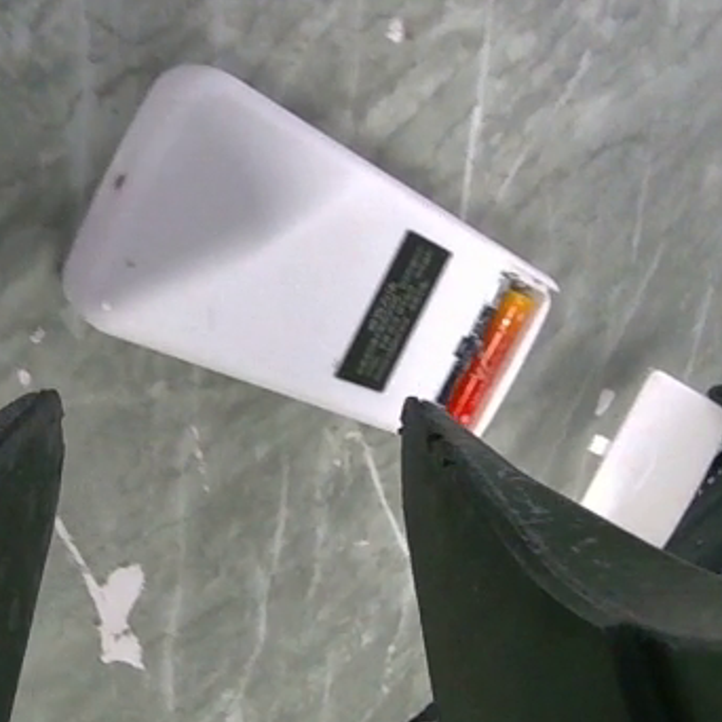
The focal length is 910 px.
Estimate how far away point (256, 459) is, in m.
0.227
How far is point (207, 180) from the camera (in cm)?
17.3
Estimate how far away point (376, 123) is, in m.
0.211
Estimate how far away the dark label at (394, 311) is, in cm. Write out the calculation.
Real size ≈ 3.6 cm
Endpoints: (359, 383), (430, 241)
Apparent size = sqrt((430 - 359)^2 + (383 - 241)^2) = 159 px
Distance from the camera = focal length * real size / apparent size = 910 * 3.6 / 159 = 20.6 cm
